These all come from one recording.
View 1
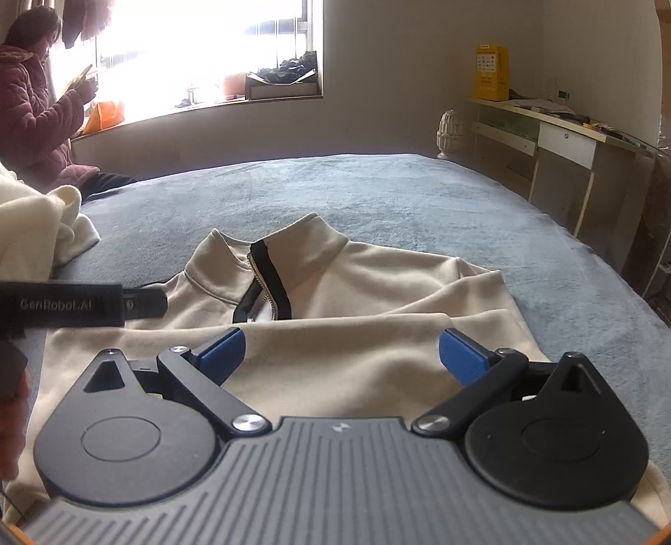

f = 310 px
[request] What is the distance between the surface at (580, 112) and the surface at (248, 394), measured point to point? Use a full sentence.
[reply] The vector from the surface at (580, 112) to the surface at (248, 394) has a length of 161.9 cm.
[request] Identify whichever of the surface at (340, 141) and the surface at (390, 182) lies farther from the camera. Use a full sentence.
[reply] Between the surface at (340, 141) and the surface at (390, 182), the one lying at greater depth is the surface at (340, 141).
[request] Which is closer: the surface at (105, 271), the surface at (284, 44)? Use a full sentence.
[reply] For the surface at (105, 271) versus the surface at (284, 44), closer to the camera is the surface at (105, 271).
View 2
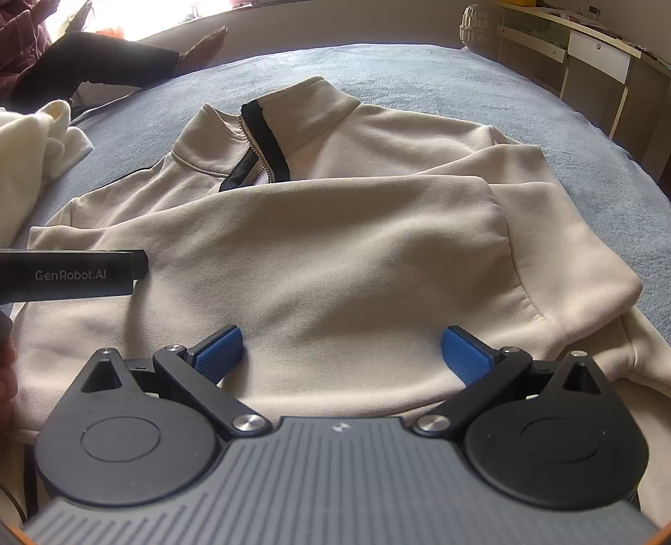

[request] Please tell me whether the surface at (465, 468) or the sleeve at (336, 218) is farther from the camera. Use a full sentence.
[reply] In this photo, of the surface at (465, 468) and the sleeve at (336, 218), the more distant one is the sleeve at (336, 218).
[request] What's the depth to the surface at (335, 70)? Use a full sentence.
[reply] Along the camera's viewing axis, the surface at (335, 70) is 44.5 cm out.
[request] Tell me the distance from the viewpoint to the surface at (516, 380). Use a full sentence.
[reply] The surface at (516, 380) appears at a camera distance of 6.8 cm.
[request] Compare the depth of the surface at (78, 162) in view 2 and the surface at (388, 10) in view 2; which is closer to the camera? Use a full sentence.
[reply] Measured from the camera, the closer of the surface at (78, 162) in view 2 and the surface at (388, 10) in view 2 is the surface at (78, 162) in view 2.
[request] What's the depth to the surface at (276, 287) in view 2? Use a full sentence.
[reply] From the look of it, the surface at (276, 287) in view 2 is 15.2 cm from the camera.
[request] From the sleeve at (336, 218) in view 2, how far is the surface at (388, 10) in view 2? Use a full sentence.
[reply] The vector from the sleeve at (336, 218) in view 2 to the surface at (388, 10) in view 2 has a length of 133.8 cm.
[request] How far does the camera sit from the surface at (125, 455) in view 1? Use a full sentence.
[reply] In camera coordinates, the surface at (125, 455) in view 1 has a depth of 3.9 cm.
